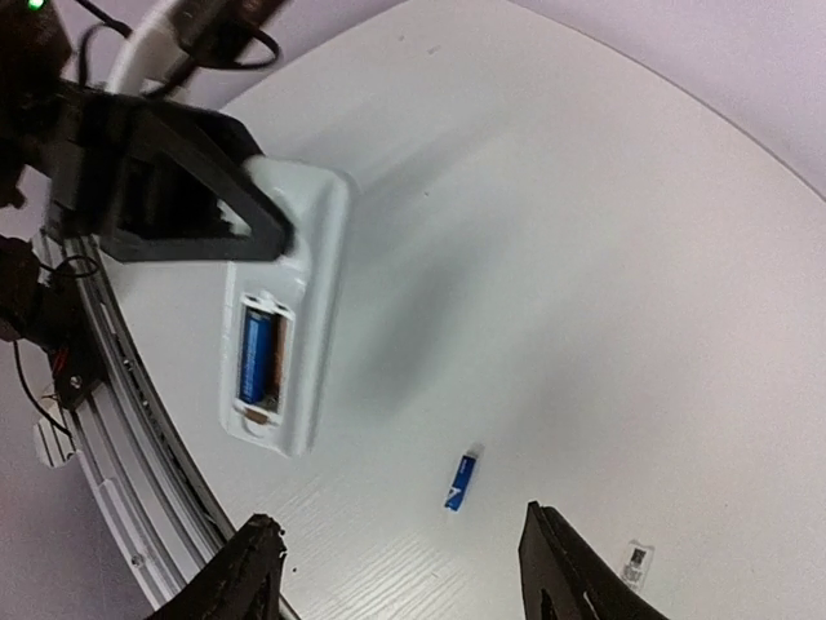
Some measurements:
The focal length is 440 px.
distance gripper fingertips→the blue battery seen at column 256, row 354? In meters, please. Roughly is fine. 0.11 m
